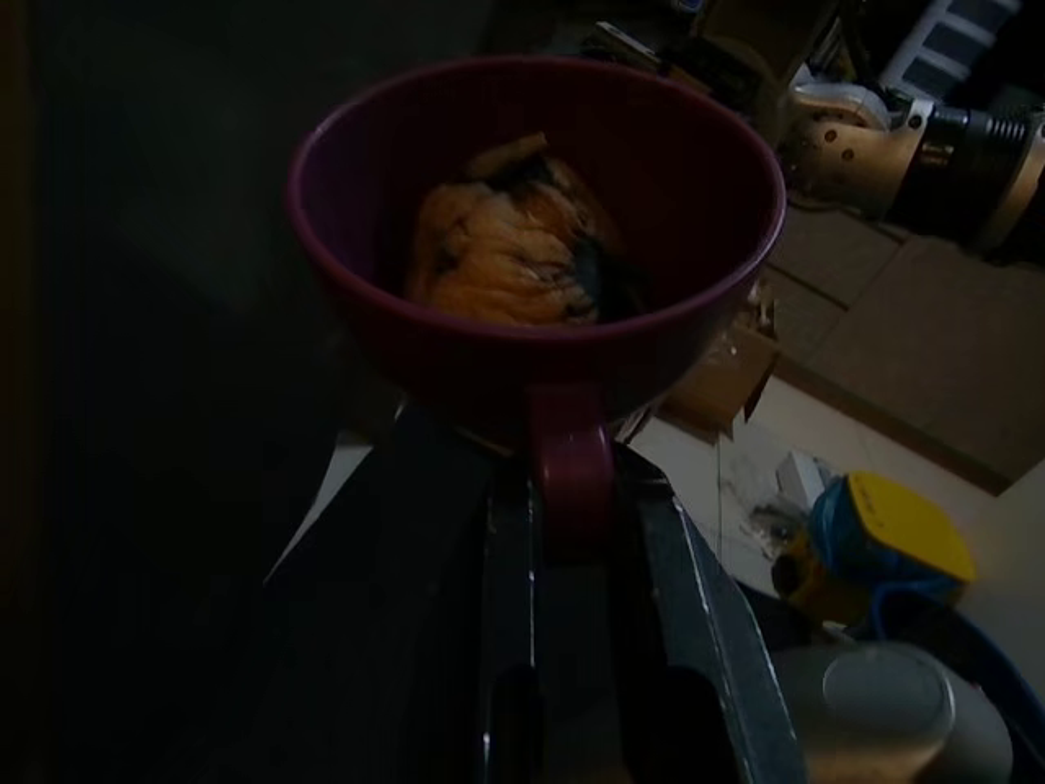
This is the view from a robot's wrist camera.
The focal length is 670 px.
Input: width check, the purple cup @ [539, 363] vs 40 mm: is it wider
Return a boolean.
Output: true
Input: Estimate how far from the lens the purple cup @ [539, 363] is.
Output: about 10.2 cm
